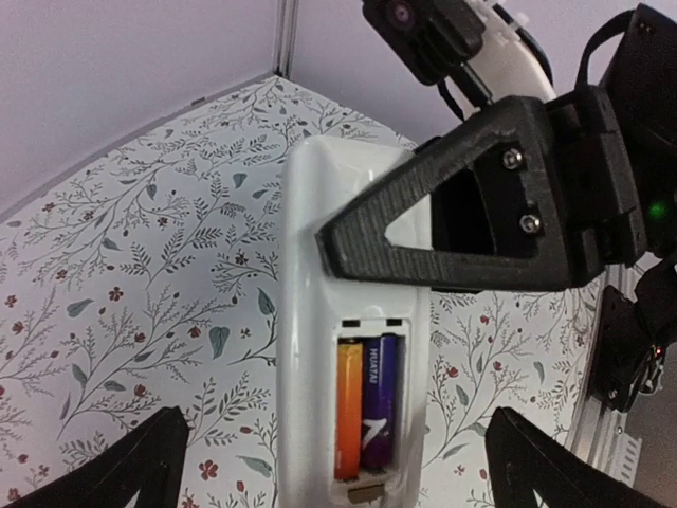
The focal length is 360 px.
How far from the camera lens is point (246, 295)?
1.168 ft

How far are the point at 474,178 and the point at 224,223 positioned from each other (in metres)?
0.34

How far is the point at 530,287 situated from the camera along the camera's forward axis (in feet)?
0.32

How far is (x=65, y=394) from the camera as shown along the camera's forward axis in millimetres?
252

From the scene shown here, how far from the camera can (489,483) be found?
0.873 ft

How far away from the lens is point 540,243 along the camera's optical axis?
98 mm

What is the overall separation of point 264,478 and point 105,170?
443 mm

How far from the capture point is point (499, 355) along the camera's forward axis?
0.36m

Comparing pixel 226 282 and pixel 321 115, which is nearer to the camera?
pixel 226 282

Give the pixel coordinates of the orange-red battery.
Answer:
(349, 406)

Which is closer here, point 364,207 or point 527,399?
point 364,207

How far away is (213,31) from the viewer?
0.53 metres

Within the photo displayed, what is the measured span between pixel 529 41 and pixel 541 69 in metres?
0.01

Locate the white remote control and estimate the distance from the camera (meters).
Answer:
(318, 266), 0.097 meters

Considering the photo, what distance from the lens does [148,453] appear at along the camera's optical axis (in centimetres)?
7.1

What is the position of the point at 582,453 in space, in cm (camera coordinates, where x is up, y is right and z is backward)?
(-22.4, 27.0, -28.7)

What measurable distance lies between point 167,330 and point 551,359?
42.1cm

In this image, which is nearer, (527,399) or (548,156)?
(548,156)

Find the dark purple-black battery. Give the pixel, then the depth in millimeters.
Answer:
(381,402), 96 millimeters

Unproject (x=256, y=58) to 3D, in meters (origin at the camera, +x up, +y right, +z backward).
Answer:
(0.389, -0.162, -0.660)
